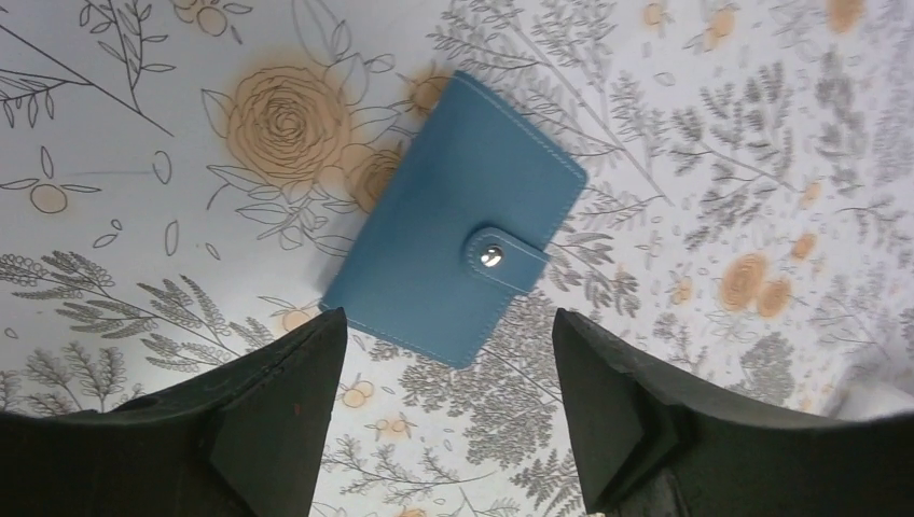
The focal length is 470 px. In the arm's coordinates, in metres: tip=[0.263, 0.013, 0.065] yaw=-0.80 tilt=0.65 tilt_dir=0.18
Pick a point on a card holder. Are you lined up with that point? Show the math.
Card holder: pixel (448, 255)
Where the gripper would land if lowered straight down: (415, 279)
Gap right in the image ≈ 0.015 m
Gap up in the image ≈ 0.008 m
Image right, in the arm's axes = (cos(yaw), sin(yaw)) = (cos(-0.80), sin(-0.80)) = (0.697, -0.717)
Image up, in the arm's axes = (-sin(yaw), cos(yaw)) = (0.717, 0.697)
Move = gap right * image right + gap up * image up = 0.015 * (0.697, -0.717) + 0.008 * (0.717, 0.697) = (0.016, -0.005) m
Target = tip + move = (0.263, 0.013) + (0.016, -0.005) = (0.279, 0.008) m
Length of the move = sqrt(0.016^2 + (-0.005)^2) = 0.017 m
Lined up (within 0.02 m)? 0.017 < 0.02, so yes
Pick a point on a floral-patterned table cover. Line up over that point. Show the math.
Floral-patterned table cover: pixel (210, 119)
Where the gripper would land if lowered straight down: (415, 279)
Gap right in the image ≈ -0.064 m
Gap up in the image ≈ 0.061 m
Image right, in the arm's axes = (cos(yaw), sin(yaw)) = (cos(-0.80), sin(-0.80)) = (0.697, -0.717)
Image up, in the arm's axes = (-sin(yaw), cos(yaw)) = (0.717, 0.697)
Move = gap right * image right + gap up * image up = -0.064 * (0.697, -0.717) + 0.061 * (0.717, 0.697) = (-0.001, 0.088) m
Target = tip + move = (0.263, 0.013) + (-0.001, 0.088) = (0.262, 0.101) m
Length of the move = sqrt((-0.001)^2 + 0.088^2) = 0.088 m
Already lined up (within 0.02 m)? 0.088 >= 0.02, so no
